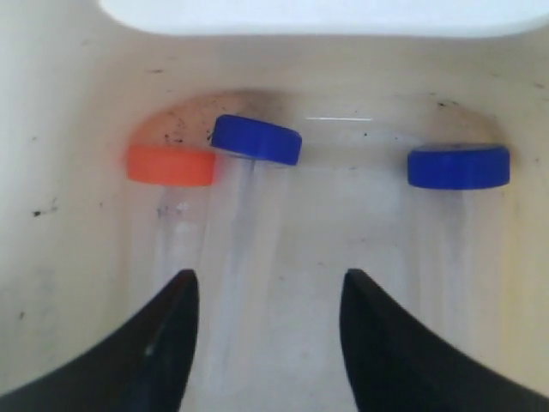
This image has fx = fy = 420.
- From this vantage point, how far off is the blue tube at [257, 141], in m? No need to be exact. Use a full sentence.
- Judging by eye, the blue tube at [257, 141] is 0.15 meters from the camera.
- Depth estimate for the orange tube at [171, 165], please. Measure in m. No need to be exact. Use a full sentence.
- The orange tube at [171, 165] has a depth from the camera of 0.16 meters.
- From where the camera sits, does point [159, 57] lie nearer than point [121, 312]? (yes/no)
- yes
- What's the camera's distance to point [154, 279], in m? No need to be exact. Use a full sentence.
- Point [154, 279] lies at roughly 0.19 meters from the camera.
